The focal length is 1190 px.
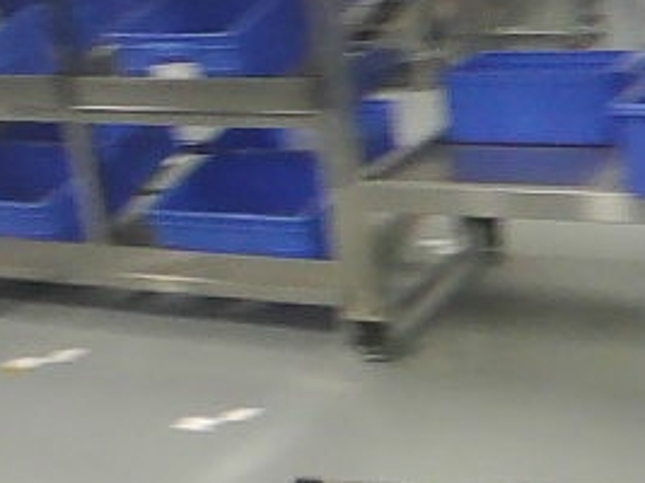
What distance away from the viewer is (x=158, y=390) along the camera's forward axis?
242.3 cm

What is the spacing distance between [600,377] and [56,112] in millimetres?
1250

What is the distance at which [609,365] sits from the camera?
7.476 feet

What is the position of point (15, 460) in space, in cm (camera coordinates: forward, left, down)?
(224.7, 56.4, 40.6)

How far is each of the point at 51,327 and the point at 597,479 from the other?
1380 mm

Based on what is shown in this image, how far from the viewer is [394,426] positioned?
2171mm

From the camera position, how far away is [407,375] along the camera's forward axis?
2343 millimetres

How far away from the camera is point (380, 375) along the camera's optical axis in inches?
92.80

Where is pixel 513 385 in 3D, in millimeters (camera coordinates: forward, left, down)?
(2273, -368, 278)

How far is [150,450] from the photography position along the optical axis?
2.213 m

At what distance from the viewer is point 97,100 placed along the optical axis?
248.7 centimetres

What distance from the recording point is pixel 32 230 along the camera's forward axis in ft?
9.128

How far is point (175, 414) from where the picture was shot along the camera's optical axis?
2330 mm

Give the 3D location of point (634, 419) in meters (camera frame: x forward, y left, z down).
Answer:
(2.077, -0.553, 0.316)
